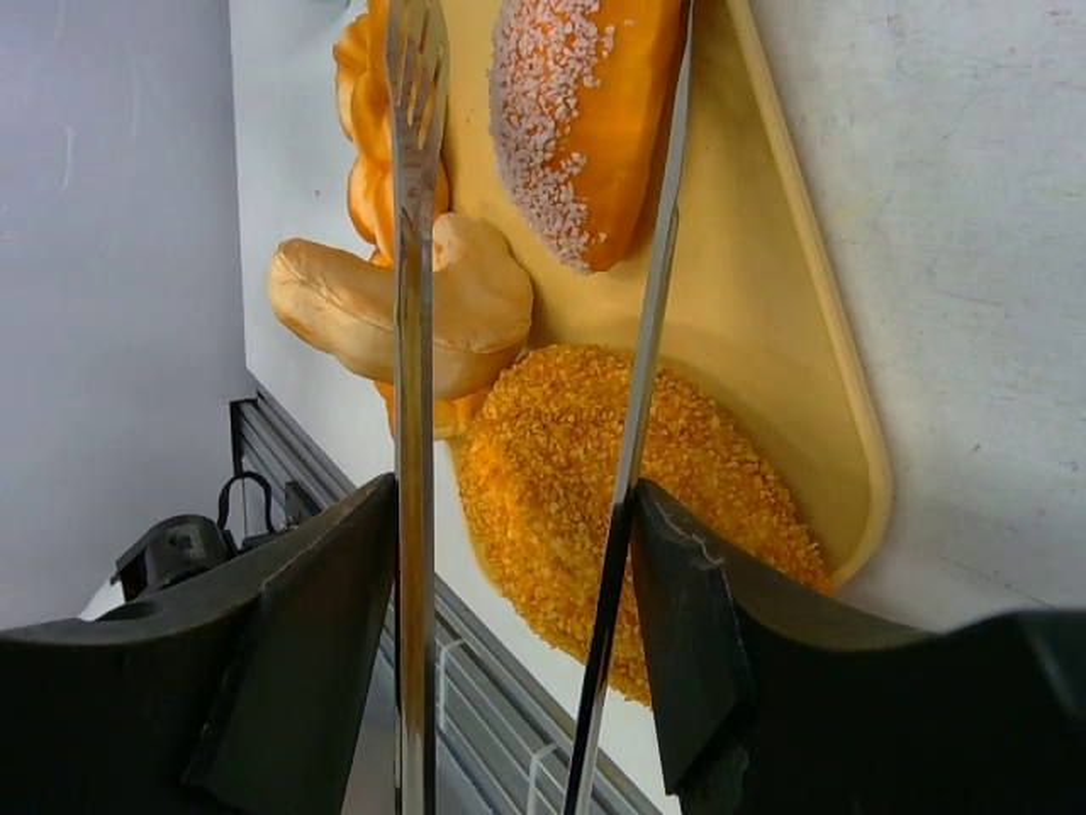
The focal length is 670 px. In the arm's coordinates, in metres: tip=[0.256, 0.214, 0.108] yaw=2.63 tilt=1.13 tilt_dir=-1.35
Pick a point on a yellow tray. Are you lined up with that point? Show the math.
Yellow tray: at (815, 374)
Spot straight below the gripper: (667, 465)
Gap right in the image ≈ 0.015 m
Gap up in the image ≈ 0.024 m
Image right, in the arm's axes = (cos(yaw), sin(yaw)) = (cos(2.63), sin(2.63)) = (-0.872, 0.490)
Image up, in the arm's axes = (-sin(yaw), cos(yaw)) = (-0.490, -0.872)
Move = gap right * image right + gap up * image up = 0.015 * (-0.872, 0.490) + 0.024 * (-0.490, -0.872) = (-0.025, -0.014) m
Target = tip + move = (0.256, 0.214) + (-0.025, -0.014) = (0.231, 0.200) m
Distance to move = sqrt((-0.025)^2 + (-0.014)^2) = 0.029 m
Lined up (within 0.02 m)? 0.029 >= 0.02, so no
